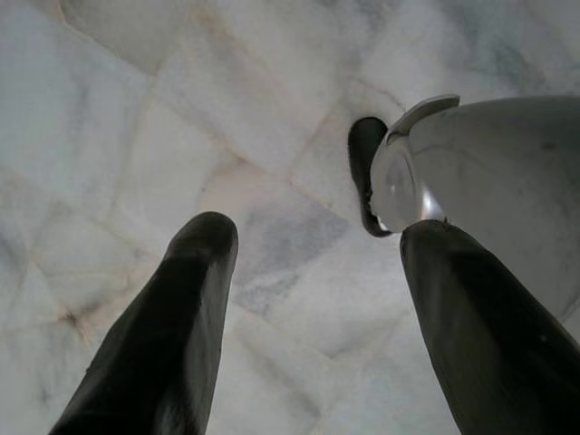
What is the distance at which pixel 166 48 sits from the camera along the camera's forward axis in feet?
1.90

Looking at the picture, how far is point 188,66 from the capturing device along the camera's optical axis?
0.58 metres

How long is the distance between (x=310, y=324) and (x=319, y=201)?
23.0cm

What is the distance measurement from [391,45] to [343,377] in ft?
1.88

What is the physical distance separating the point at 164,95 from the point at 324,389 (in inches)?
23.36

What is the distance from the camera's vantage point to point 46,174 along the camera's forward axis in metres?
0.65

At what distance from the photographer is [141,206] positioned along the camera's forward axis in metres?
0.64

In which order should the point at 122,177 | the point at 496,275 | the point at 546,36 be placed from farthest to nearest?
the point at 122,177
the point at 546,36
the point at 496,275

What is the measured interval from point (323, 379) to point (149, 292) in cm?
69.0

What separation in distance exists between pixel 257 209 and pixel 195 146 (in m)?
0.15

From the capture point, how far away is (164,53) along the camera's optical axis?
0.58 meters

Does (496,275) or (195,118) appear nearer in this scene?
(496,275)

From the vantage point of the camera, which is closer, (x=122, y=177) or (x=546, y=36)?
(x=546, y=36)

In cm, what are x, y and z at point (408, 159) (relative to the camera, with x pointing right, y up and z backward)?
(7.8, 4.0, -25.3)

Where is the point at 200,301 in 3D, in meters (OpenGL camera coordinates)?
(-0.017, -0.015, -0.065)

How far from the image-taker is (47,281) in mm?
697

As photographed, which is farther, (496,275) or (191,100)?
(191,100)

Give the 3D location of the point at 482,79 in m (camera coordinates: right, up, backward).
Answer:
(0.279, 0.206, -0.547)

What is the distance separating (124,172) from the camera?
2.080 feet

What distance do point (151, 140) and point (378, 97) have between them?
0.38 m

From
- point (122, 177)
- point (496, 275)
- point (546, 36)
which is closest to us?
point (496, 275)

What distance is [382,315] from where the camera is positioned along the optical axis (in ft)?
2.12

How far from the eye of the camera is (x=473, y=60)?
54.3 cm
